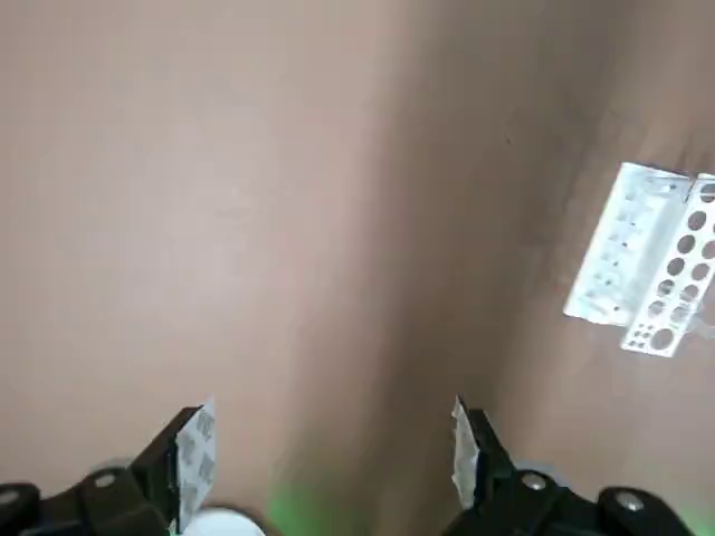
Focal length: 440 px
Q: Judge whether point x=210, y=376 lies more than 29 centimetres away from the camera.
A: yes
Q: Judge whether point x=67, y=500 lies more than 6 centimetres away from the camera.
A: yes
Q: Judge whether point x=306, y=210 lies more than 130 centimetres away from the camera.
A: no
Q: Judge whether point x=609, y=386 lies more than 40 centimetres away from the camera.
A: yes
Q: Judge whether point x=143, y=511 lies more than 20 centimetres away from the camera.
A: no
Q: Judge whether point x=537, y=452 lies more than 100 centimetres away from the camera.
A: no
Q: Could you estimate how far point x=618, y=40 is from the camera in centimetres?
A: about 51.8 centimetres
